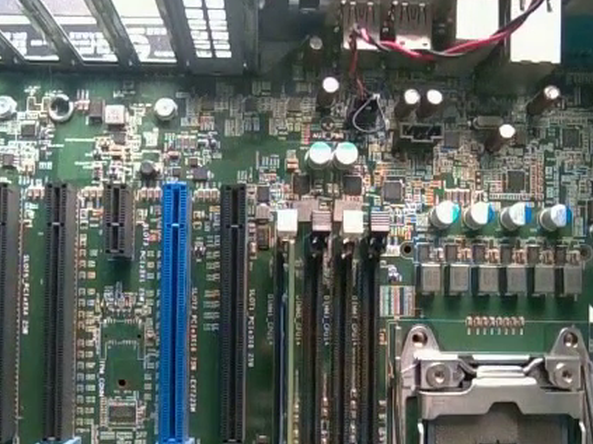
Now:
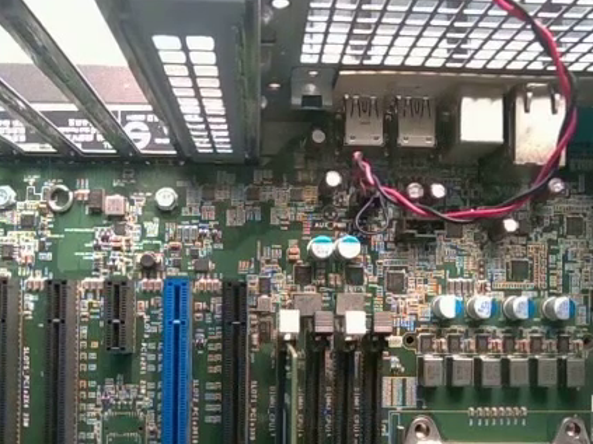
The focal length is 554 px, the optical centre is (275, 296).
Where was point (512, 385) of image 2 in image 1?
[509, 292]
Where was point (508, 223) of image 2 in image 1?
[504, 129]
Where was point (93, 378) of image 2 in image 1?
[92, 286]
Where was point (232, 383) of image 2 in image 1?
[230, 288]
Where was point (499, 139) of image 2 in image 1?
[494, 38]
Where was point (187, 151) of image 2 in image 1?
[186, 58]
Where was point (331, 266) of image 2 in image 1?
[329, 176]
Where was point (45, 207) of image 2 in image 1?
[46, 117]
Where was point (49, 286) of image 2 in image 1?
[49, 190]
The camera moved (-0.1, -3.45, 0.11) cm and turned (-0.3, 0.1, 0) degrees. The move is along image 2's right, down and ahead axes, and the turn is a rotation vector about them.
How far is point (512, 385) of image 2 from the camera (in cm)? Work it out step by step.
In image 1: (509, 292)
Lens distortion: small
With the camera's turn undone = (509, 292) rotated by (0.3, -0.1, 0) degrees = (508, 289)
Shift in y = 289 - 385 = -96 px
Pixels from centre = 289 - 296 = -7 px
Depth = (focal length * move down - pixels from centre * move ahead) / shift = (554 * (-3.45) - (-7) * 0.11) / (-96) = (-1911.3 - (-0.77)) / (-96) = -1910.53 / (-96) = 19.9 cm
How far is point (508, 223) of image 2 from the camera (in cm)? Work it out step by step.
In image 1: (504, 129)
Lens distortion: small
With the camera's turn undone = (504, 129) rotated by (0.3, -0.1, 0) degrees = (503, 126)
Shift in y = 126 - 223 = -97 px
Pixels from centre = 126 - 296 = -170 px
Depth = (focal length * move down - pixels from centre * move ahead) / shift = (554 * (-3.45) - (-170) * 0.11) / (-97) = (-1911.3 - (-18.7)) / (-97) = -1892.6 / (-97) = 19.5 cm
